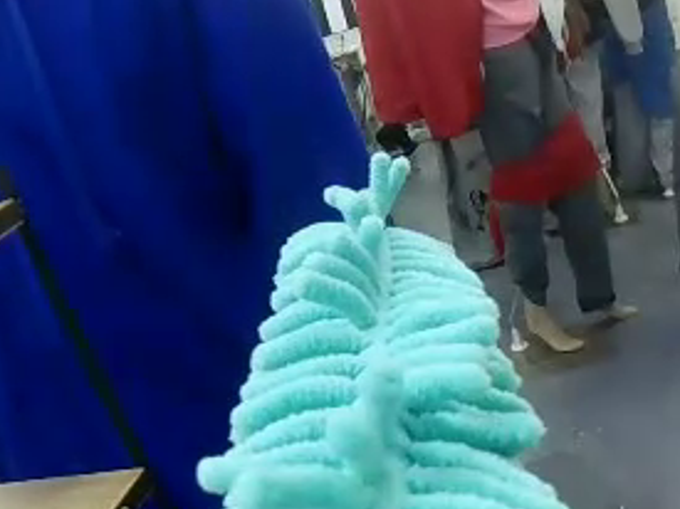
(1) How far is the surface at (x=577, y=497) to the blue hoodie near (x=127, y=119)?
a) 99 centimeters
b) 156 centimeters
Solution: a)
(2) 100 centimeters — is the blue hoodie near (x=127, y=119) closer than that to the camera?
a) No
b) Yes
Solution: b)
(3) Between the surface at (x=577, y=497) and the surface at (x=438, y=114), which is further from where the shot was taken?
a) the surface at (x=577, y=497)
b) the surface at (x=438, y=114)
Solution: b)
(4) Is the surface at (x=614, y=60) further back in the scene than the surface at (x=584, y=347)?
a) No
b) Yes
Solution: b)
